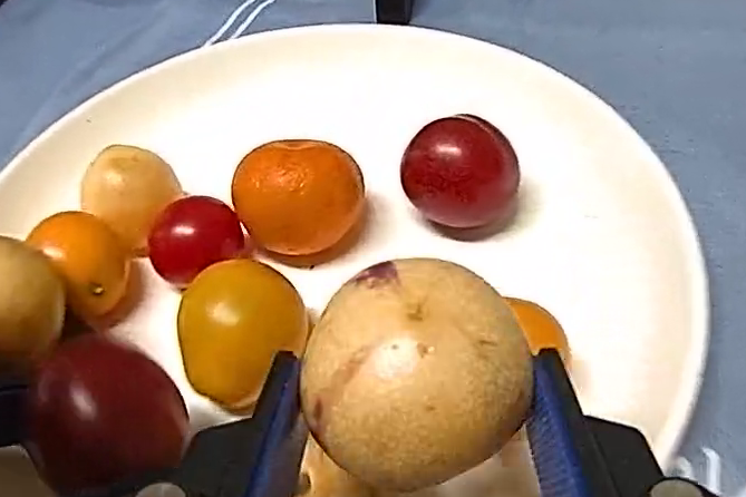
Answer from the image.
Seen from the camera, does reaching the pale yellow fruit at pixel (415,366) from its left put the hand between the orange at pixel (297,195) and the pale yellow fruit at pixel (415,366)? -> yes
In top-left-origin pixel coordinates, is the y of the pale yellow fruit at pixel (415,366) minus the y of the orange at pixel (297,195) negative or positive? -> positive
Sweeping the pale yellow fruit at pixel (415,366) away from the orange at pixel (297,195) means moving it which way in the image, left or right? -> right
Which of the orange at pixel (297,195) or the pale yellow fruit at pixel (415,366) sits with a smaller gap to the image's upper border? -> the orange
